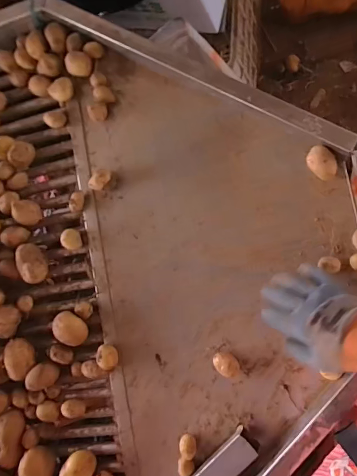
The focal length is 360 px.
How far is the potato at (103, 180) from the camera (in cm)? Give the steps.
Edges: (88, 180), (116, 180)
True span ≈ 4.6 cm
Apparent span = 116 − 88 = 28 px
Distance = focal length × true span ÷ apparent span = 360 × 4.6 ÷ 28 = 59.1 cm
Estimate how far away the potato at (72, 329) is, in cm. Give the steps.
Edges: (51, 329), (88, 329)
True span ≈ 6.3 cm
Apparent span = 88 − 51 = 37 px
Distance = focal length × true span ÷ apparent span = 360 × 6.3 ÷ 37 = 61.3 cm
